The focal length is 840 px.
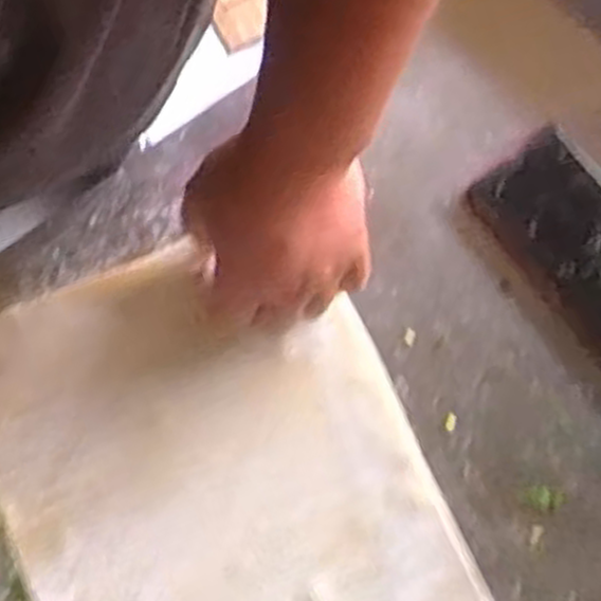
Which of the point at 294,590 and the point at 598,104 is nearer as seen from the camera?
the point at 294,590

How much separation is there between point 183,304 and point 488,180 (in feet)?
0.670

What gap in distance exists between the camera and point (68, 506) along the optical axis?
20.11 inches

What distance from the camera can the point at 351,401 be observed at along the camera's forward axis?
0.538 m

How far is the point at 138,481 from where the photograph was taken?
51.9 centimetres

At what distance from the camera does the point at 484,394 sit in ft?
1.818

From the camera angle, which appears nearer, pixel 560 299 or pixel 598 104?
pixel 560 299

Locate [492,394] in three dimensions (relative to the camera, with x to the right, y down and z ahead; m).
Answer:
(0.110, 0.051, 0.554)

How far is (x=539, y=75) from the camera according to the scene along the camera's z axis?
0.669 metres

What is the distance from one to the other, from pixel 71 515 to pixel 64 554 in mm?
22

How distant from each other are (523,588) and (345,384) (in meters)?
0.149

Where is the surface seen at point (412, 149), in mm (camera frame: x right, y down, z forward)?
(69, -97, 551)

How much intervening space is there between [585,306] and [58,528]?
34.1 centimetres

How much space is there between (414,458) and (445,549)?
0.052 m

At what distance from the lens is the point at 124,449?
0.517m

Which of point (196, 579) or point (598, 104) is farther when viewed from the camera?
point (598, 104)

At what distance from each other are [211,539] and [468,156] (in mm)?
280

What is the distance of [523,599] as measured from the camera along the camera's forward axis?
553 millimetres

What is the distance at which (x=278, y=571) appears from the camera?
0.527 metres

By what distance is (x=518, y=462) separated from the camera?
0.555m

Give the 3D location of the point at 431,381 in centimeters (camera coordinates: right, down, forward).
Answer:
(7.4, 4.5, 54.8)
